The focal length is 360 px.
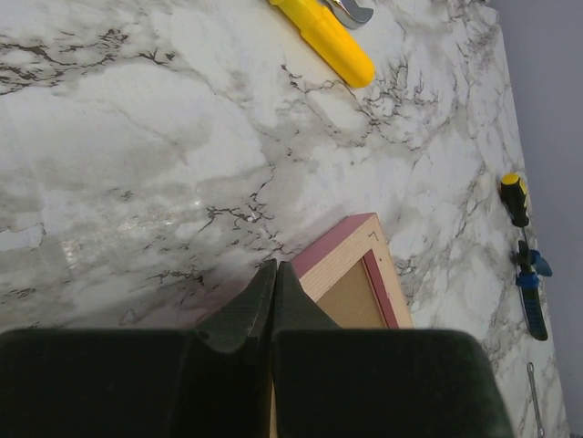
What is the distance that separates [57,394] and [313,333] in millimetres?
23

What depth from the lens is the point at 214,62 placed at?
161mm

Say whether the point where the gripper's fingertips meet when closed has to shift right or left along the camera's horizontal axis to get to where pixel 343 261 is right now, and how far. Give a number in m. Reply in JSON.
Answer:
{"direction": "right", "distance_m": 0.032}

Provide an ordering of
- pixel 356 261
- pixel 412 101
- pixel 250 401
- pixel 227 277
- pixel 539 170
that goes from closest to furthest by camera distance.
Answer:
pixel 250 401, pixel 227 277, pixel 356 261, pixel 412 101, pixel 539 170

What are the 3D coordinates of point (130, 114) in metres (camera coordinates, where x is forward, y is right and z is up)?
(0.133, -0.062, 0.041)

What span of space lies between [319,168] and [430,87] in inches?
7.12

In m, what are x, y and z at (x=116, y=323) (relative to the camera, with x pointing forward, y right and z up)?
(0.124, -0.063, -0.035)

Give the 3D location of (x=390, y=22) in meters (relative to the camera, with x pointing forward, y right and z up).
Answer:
(0.277, 0.075, 0.157)

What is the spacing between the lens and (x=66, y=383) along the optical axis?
3.1cm

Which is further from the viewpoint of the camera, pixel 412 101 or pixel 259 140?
pixel 412 101

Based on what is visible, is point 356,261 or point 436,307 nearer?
point 356,261

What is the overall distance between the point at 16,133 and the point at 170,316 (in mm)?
80

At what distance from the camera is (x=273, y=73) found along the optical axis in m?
0.186

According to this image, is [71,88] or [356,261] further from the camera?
[356,261]

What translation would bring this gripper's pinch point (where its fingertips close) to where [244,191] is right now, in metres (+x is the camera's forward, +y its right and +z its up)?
(0.019, -0.017, 0.034)

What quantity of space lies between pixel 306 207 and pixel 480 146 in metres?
0.298

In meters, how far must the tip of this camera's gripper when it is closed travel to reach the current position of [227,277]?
0.025

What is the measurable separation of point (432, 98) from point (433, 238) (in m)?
0.128

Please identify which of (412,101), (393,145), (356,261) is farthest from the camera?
(412,101)

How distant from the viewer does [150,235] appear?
13.5 centimetres

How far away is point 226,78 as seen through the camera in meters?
0.165

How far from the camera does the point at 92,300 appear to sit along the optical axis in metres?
0.120

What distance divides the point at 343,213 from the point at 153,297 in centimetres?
12.3

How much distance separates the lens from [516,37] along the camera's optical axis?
0.510 m

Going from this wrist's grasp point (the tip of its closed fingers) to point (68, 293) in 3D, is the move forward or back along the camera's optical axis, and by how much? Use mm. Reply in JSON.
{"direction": "back", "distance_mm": 34}

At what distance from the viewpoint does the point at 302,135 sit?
0.198 m

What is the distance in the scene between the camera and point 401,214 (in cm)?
26.6
